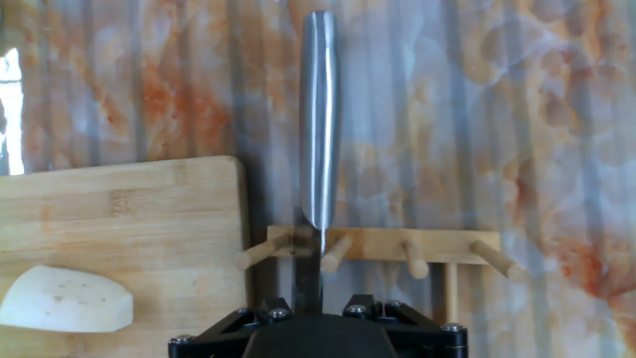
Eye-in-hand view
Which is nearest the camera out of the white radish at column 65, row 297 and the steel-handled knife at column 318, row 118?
The steel-handled knife.
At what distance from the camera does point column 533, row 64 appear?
31.1 cm.
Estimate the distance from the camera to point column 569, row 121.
30.6 cm.
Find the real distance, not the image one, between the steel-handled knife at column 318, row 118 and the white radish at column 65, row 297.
21.7 cm.
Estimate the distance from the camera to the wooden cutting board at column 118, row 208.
33.3 cm.
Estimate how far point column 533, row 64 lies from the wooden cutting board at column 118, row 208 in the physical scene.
31.4 cm.
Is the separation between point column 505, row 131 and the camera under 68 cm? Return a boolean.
True
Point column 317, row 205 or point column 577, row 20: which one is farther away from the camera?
Point column 577, row 20.
